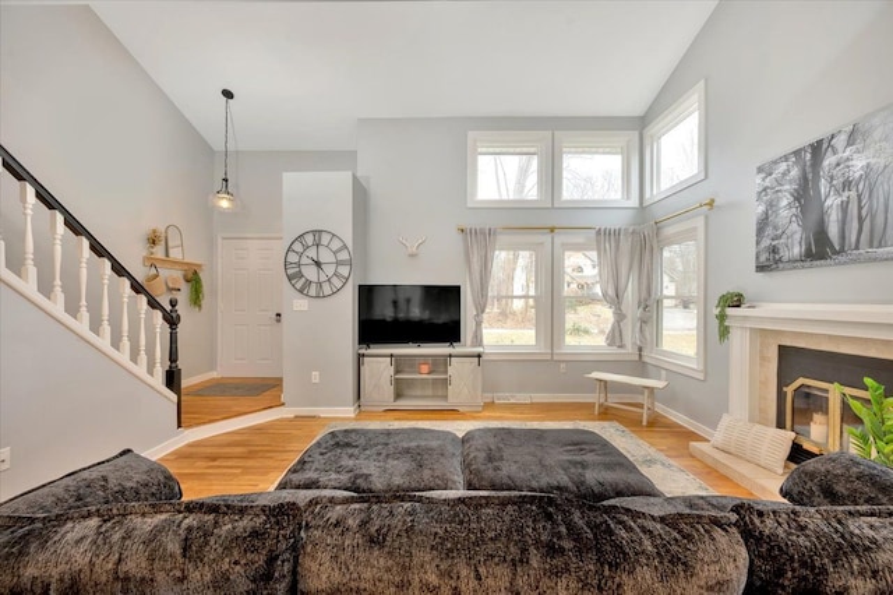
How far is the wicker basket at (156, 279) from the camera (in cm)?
435.2
